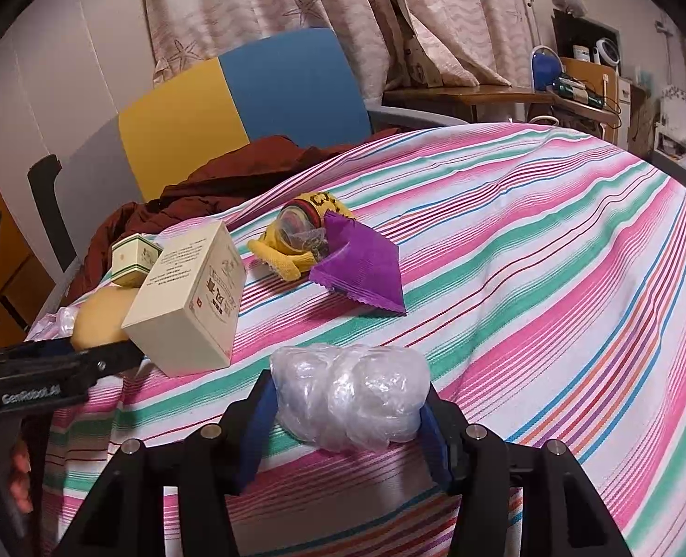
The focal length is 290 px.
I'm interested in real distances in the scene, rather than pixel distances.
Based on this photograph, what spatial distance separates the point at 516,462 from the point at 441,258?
0.142 m

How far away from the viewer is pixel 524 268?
0.511 feet

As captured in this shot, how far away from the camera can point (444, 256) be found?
183 millimetres

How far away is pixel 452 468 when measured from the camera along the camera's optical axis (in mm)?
60

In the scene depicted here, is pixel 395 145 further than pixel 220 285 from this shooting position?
Yes

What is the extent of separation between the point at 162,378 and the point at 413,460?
162mm

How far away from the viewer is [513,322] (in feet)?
0.425

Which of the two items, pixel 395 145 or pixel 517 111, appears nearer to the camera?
pixel 395 145

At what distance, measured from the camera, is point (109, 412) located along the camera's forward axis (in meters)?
0.136

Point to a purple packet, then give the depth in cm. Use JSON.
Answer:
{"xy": [362, 268], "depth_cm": 14.8}

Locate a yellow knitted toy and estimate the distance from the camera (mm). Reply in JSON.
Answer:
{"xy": [304, 241], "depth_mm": 179}

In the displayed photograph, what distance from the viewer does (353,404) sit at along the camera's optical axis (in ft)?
0.294

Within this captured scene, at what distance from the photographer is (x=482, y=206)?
0.721 feet

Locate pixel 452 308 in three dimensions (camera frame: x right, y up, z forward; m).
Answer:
(0.061, -0.016, 0.150)

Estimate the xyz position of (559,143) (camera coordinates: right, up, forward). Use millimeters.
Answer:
(338, 222, 315)

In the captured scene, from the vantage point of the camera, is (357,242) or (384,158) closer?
(357,242)

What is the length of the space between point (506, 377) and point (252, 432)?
0.352 feet

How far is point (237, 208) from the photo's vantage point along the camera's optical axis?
1.089ft

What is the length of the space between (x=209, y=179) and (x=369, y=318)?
0.397 m
